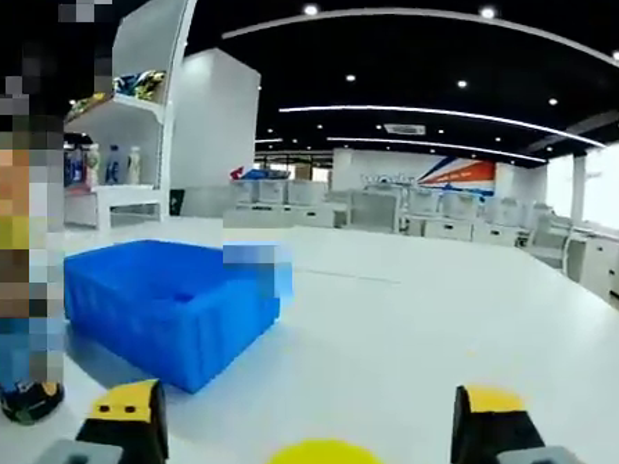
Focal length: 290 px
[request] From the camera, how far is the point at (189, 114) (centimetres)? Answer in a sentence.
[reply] I'd say 269.0 centimetres.
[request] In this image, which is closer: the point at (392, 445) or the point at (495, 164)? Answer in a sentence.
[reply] The nearer one is the point at (392, 445).
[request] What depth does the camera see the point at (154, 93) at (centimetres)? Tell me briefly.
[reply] 109.8 centimetres, roughly.
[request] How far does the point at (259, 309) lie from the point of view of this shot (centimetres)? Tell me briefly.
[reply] Approximately 26.8 centimetres.
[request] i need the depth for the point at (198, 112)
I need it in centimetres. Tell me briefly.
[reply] Somewhere near 265.9 centimetres.
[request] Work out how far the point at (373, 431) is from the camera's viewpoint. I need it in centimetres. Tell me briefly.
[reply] Roughly 15.4 centimetres from the viewpoint.
